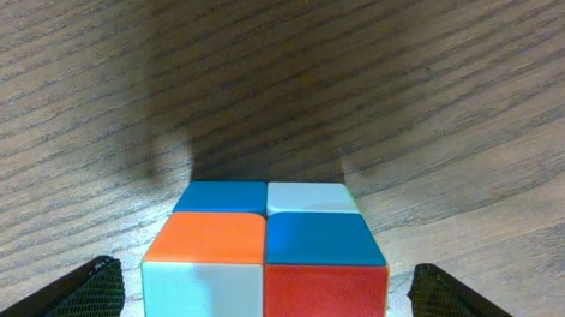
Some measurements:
Viewed through the wrist-mounted camera, the colour cube is displaced vertically from the gripper's boresight by 16 millimetres up.
The colour cube has a depth from the camera of 75 millimetres.
